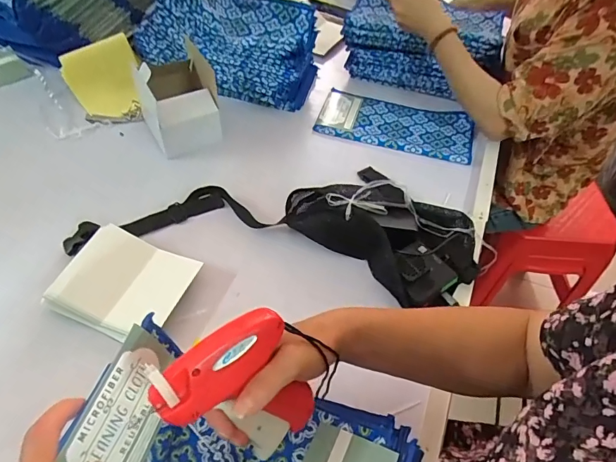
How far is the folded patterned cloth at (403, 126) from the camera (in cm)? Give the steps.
Endpoints: (321, 108), (474, 140)
Real size ≈ 30.8 cm
Apparent size = √((474 - 321)² + (140 - 108)²) = 156 px
Focal length ≈ 420 px
Distance from the camera = focal length · real size / apparent size = 420 · 30.8 / 156 = 82.9 cm
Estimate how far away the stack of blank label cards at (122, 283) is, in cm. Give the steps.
Endpoints: (71, 259), (174, 308)
Real size ≈ 15.0 cm
Apparent size = √((174 - 71)² + (308 - 259)²) = 114 px
Distance from the camera = focal length · real size / apparent size = 420 · 15.0 / 114 = 55.3 cm
